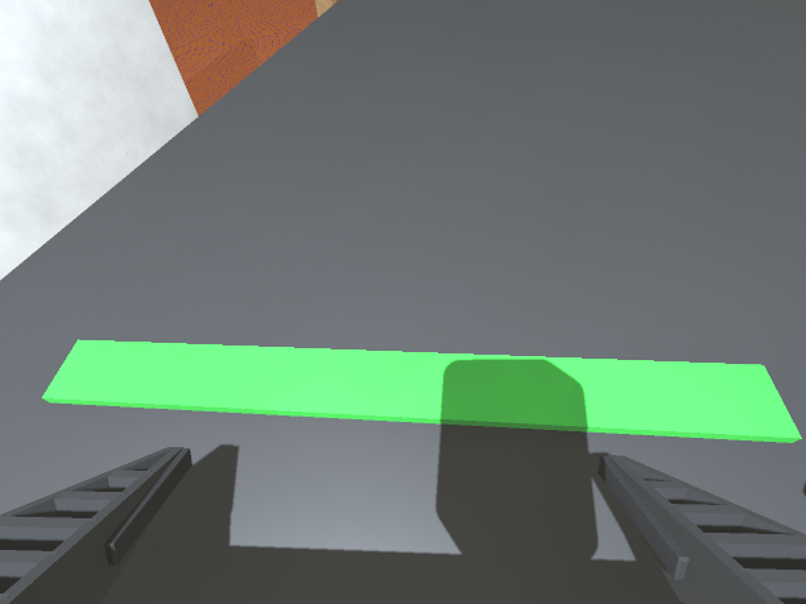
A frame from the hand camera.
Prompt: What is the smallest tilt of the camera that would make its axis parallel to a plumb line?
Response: 39 degrees.

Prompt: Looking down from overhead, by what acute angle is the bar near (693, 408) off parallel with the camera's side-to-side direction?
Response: 3 degrees.

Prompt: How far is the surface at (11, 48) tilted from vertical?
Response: 0 degrees.

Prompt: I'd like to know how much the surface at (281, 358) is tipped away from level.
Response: 0 degrees.

